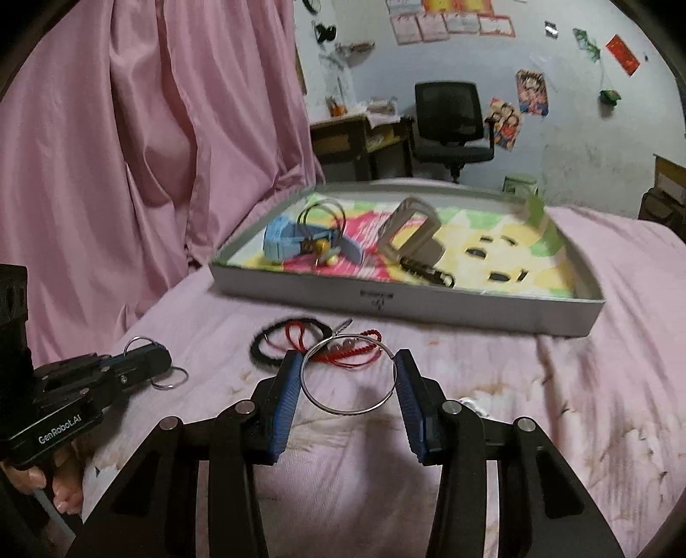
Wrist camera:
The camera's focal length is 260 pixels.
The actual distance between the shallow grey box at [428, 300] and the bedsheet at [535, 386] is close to 9.2 cm.
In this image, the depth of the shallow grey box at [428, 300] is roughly 16.8 cm.
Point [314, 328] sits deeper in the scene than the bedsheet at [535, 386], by 6.4 cm.
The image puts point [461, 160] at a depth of 127.2 cm.
